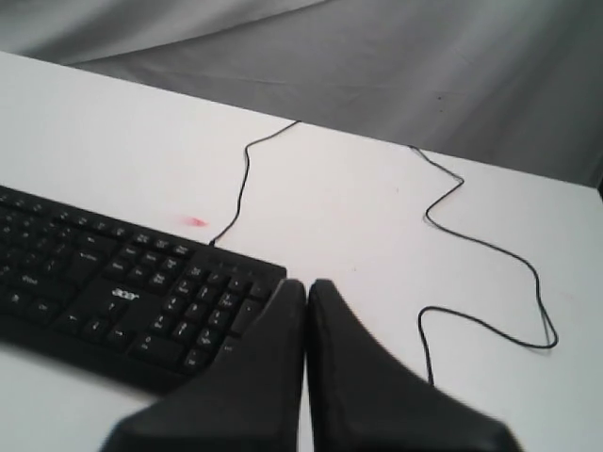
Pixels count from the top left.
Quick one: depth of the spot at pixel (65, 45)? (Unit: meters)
1.230 m

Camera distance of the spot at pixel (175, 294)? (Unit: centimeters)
37.6 cm

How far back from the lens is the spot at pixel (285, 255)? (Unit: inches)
18.2 in

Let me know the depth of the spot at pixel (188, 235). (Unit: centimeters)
46.8 cm

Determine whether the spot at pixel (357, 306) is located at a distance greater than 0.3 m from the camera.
yes

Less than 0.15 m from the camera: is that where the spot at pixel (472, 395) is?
no

